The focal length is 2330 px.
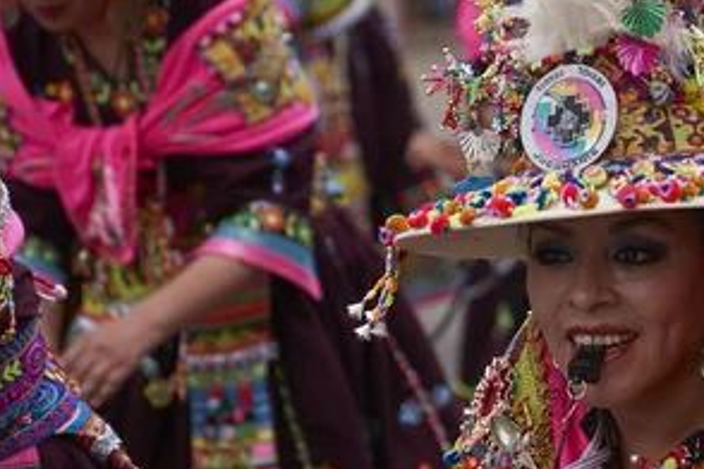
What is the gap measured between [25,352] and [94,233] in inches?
57.7

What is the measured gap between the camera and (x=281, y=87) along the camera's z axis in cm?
472

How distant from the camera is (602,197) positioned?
278 cm

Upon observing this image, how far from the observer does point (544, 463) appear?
315cm

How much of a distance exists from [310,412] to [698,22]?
7.03 ft

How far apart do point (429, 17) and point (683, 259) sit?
14430mm

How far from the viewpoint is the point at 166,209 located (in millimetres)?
4795

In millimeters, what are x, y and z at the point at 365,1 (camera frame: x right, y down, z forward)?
(46, -806, 8027)

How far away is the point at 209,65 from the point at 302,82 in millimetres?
293

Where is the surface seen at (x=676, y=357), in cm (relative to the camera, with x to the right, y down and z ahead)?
(42, 16, 300)

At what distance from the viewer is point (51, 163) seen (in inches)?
186

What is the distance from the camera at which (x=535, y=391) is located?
317 centimetres

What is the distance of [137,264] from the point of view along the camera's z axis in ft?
15.7

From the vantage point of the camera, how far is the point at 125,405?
487 centimetres

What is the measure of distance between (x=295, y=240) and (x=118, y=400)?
20.7 inches

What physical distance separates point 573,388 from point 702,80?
1.51ft

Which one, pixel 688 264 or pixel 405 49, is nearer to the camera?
pixel 688 264

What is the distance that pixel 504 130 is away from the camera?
9.64 feet

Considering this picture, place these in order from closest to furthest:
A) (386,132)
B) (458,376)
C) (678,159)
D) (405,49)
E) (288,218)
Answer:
1. (678,159)
2. (288,218)
3. (458,376)
4. (386,132)
5. (405,49)

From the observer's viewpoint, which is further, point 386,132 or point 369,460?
point 386,132

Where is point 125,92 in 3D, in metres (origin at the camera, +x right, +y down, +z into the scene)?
(-0.46, -0.29, 4.73)

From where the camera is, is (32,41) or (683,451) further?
(32,41)

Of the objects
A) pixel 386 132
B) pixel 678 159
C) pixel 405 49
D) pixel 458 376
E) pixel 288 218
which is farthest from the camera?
pixel 405 49
